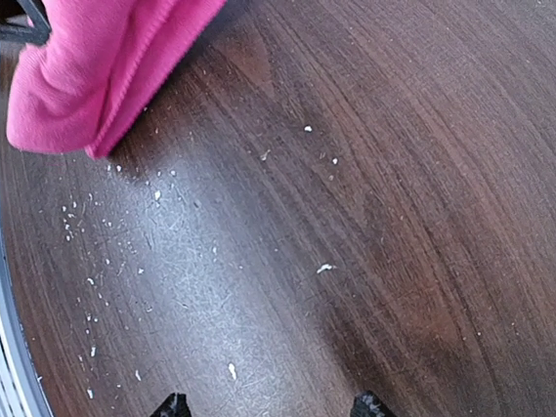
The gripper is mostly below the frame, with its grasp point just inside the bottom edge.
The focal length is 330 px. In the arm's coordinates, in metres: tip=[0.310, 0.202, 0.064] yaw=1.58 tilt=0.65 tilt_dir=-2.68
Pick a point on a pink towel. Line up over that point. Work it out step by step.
Pink towel: at (81, 88)
Spot straight below the gripper: (308, 369)
Offset right in the image ~ -0.108 m
Offset up in the image ~ 0.145 m
Image right, in the arm's axes = (cos(yaw), sin(yaw)) = (cos(1.58), sin(1.58)) = (-0.009, 1.000)
Image up, in the arm's axes = (-sin(yaw), cos(yaw)) = (-1.000, -0.009)
Move = offset right * image right + offset up * image up = -0.108 * (-0.009, 1.000) + 0.145 * (-1.000, -0.009) = (-0.144, -0.109) m
Target = tip + move = (0.310, 0.202) + (-0.144, -0.109) = (0.166, 0.093) m
Distance to move = sqrt((-0.144)**2 + (-0.109)**2) = 0.181 m
Lined up already (within 0.02 m)? 0.181 >= 0.02, so no
